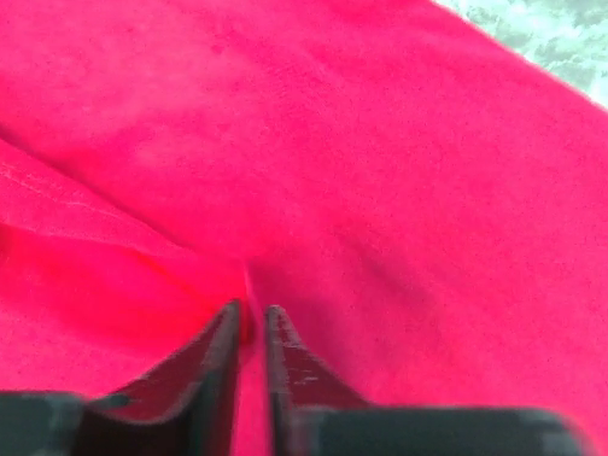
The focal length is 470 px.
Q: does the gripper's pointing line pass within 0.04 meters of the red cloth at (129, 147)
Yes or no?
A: No
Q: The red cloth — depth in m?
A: 0.178 meters
